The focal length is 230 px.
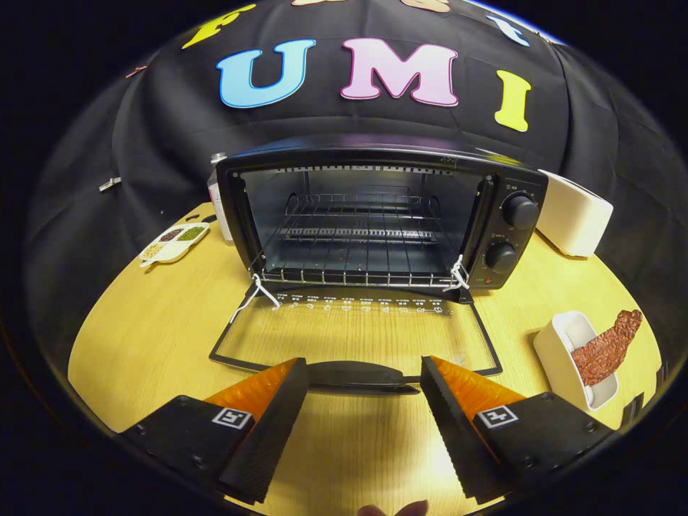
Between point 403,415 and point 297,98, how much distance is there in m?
0.797

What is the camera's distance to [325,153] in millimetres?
171

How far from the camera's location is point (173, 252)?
36.8cm

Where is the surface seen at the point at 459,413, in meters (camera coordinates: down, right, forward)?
(0.075, 0.047, 0.068)

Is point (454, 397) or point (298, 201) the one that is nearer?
point (454, 397)

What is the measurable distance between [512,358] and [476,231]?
0.166 metres

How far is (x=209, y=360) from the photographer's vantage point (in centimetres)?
20.6

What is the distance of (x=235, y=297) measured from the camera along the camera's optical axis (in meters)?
0.286

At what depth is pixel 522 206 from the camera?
0.166 meters

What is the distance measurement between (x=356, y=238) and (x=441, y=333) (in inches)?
7.51

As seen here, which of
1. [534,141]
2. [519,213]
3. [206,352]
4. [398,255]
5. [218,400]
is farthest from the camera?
[534,141]

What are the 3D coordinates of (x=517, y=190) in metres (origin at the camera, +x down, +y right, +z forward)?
(-0.076, 0.159, 0.167)

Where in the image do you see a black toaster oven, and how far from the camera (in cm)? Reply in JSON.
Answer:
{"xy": [508, 236], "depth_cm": 20.0}

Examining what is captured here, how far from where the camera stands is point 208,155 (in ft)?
1.993

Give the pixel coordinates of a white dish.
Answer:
(562, 355)

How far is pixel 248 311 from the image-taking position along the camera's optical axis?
0.878ft

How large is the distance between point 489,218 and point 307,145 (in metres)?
0.182

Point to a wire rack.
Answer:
(357, 247)

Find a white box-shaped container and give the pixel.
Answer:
(572, 215)

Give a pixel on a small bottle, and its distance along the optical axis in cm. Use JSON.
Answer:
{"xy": [214, 197], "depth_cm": 34.0}

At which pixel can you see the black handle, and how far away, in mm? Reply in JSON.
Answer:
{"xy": [361, 375], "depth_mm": 175}

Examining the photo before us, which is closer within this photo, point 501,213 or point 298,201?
point 501,213

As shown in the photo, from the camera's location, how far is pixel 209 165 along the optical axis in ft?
2.064
